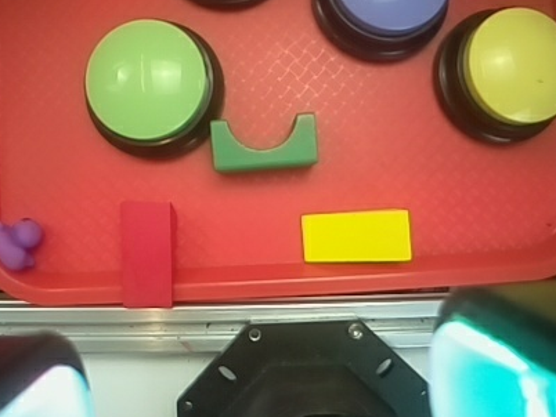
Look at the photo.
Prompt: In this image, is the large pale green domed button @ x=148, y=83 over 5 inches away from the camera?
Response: Yes.

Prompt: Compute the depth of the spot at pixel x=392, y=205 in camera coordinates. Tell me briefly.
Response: The z-distance from the camera to the spot at pixel x=392, y=205 is 11.3 inches.

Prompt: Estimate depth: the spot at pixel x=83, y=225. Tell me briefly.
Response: The distance between the lens and the spot at pixel x=83, y=225 is 11.2 inches.

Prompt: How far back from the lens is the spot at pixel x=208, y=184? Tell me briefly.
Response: The spot at pixel x=208, y=184 appears at a camera distance of 11.2 inches.

